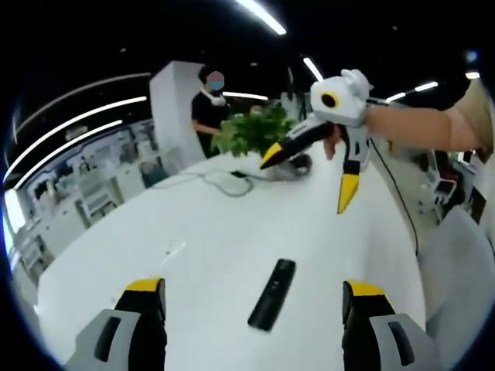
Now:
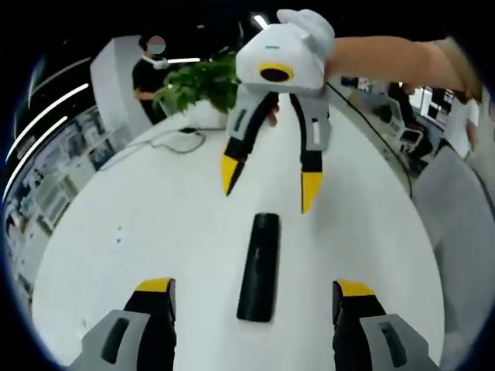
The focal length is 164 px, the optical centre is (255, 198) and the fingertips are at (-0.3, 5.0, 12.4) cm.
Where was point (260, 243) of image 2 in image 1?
[277, 278]
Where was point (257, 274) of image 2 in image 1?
[269, 298]
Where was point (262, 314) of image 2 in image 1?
[266, 325]
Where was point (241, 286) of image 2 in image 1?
[256, 304]
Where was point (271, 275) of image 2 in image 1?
[279, 301]
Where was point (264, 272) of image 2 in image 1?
[274, 298]
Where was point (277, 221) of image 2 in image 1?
[293, 266]
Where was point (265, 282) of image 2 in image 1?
[273, 304]
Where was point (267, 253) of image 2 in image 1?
[281, 286]
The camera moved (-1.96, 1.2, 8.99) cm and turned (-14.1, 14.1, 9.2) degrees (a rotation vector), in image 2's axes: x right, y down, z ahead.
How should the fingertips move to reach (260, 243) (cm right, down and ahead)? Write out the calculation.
Match in image 1: (277, 278)
Lens distortion: too large to triangulate
Depth by eye ≈ 21.0 cm
Right of the camera = (x - centre x) * depth / focal length = (260 - 255) * 21.0 / 164 = 0.6 cm
Down from the camera = (y - centre y) * depth / focal length = (243 - 198) * 21.0 / 164 = 5.8 cm
From the fingertips = (right, down, depth) - fingertips = (0.6, 5.8, 21.0) - (-0.3, 5.0, 12.4) = (0.9, 0.8, 8.6) cm
Would the fingertips close on that exact spot? no
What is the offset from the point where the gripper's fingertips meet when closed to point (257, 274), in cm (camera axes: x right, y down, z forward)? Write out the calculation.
Match in image 1: (269, 298)
Lens distortion: too large to triangulate
Depth by eye ≈ 18.0 cm
Right of the camera ≈ 0.2 cm
Down from the camera ≈ 9.0 cm
From the fingertips = (right, down, depth) - fingertips = (0.2, 9.0, 18.0) - (-0.3, 5.0, 12.4) = (0.5, 4.0, 5.6) cm
Would the fingertips close on that exact spot? no
